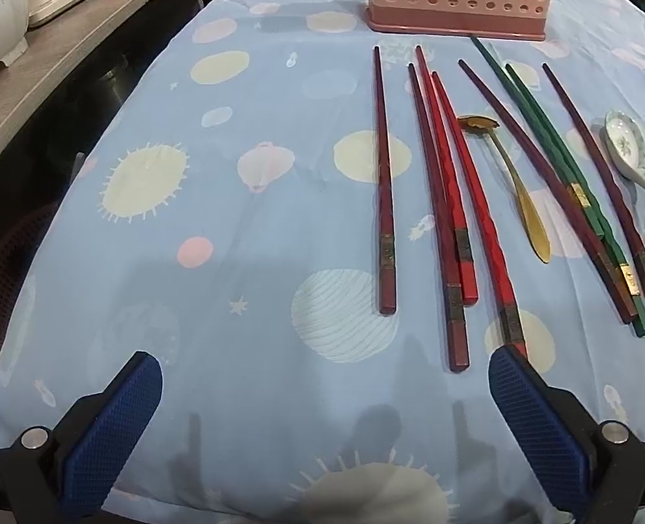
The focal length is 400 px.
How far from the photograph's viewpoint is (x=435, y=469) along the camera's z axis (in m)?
0.14

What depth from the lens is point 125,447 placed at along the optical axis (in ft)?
0.28

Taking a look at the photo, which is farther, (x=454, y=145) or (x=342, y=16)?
(x=342, y=16)

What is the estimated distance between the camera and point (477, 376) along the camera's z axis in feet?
0.51

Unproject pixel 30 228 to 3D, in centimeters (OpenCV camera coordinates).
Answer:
(-47.8, -4.5, 52.9)

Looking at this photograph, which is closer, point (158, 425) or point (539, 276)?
point (158, 425)

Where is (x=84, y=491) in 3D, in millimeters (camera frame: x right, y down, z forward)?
(-49, 49, 62)

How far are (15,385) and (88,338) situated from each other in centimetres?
5.9

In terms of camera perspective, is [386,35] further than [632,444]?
Yes

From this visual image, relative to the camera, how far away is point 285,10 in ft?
1.19

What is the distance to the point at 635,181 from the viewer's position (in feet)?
0.64

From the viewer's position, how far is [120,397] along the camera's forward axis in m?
0.09

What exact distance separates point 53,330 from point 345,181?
18.7 cm

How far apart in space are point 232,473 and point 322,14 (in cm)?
39.6

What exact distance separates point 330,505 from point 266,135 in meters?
0.21

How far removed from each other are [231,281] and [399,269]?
8.1 centimetres

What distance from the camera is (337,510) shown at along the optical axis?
133 mm

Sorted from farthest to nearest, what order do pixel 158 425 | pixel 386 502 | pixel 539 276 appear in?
pixel 539 276 → pixel 158 425 → pixel 386 502

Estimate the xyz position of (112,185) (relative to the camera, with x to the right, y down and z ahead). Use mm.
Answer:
(-141, -49, 239)

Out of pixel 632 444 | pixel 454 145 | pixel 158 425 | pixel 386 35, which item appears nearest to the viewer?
pixel 632 444

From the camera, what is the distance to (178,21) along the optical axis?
0.67m

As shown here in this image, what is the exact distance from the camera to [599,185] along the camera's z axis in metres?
0.20

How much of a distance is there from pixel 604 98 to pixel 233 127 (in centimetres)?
29.9
